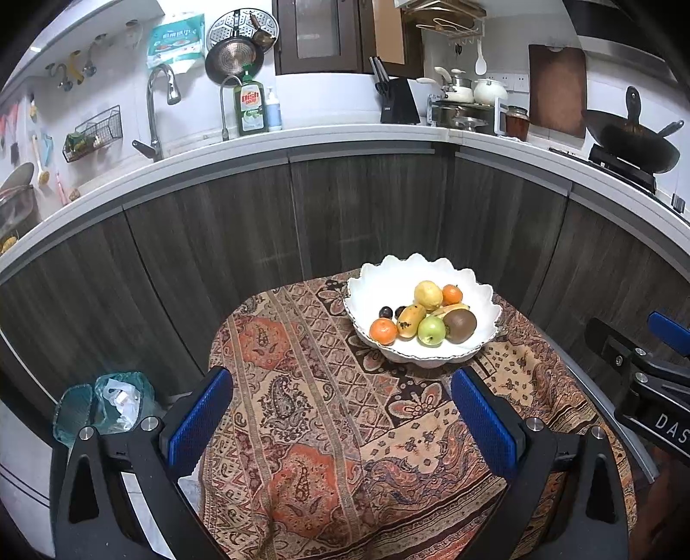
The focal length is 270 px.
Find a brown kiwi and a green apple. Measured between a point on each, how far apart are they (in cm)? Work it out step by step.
Brown kiwi: at (460, 325), depth ≈ 41.5 cm
Green apple: at (431, 331), depth ≈ 41.7 cm
Gap across the image ≈ 5.3 cm
Depth gap = 41.7 - 41.5 = 0.2 cm
Total distance = sqrt(gap across the image^2 + depth gap^2) = sqrt(5.3^2 + 0.2^2) = 5.3 cm
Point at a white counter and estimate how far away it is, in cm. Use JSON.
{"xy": [345, 138], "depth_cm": 51.8}
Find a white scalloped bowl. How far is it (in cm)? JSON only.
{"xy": [483, 297], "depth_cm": 46.3}
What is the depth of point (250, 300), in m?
0.567
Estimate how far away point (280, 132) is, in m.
0.463
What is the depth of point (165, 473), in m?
0.046
